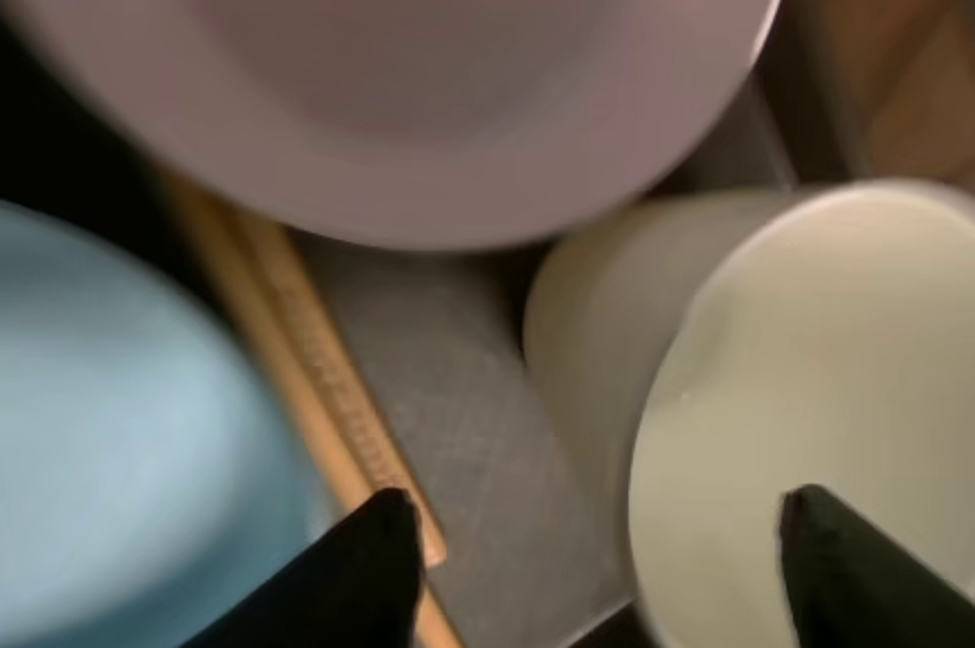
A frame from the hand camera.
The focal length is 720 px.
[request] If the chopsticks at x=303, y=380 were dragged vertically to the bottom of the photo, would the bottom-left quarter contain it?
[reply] yes
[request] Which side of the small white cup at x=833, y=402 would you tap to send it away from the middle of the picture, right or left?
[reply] left
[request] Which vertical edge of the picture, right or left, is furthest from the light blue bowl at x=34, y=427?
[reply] right
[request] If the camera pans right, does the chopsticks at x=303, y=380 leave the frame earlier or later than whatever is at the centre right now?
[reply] earlier
